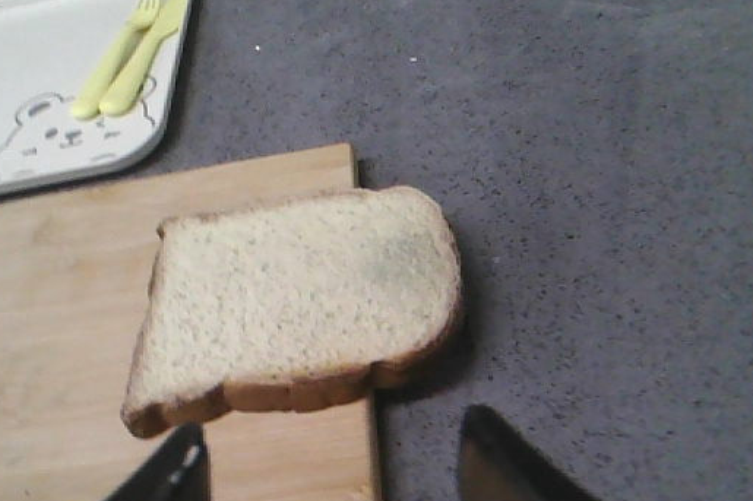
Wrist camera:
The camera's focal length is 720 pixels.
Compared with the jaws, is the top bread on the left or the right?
Left

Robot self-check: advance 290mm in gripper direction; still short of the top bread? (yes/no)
No

